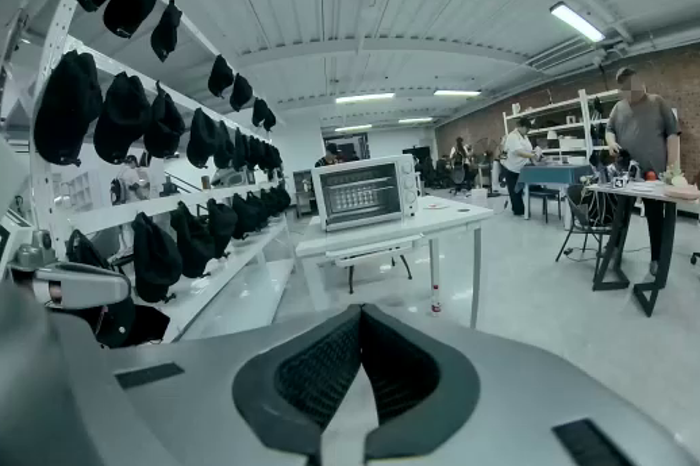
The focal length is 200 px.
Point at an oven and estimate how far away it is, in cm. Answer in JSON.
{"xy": [375, 191], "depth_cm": 85.7}
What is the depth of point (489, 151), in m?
4.469
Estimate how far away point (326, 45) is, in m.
2.394
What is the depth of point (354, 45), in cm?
245.2
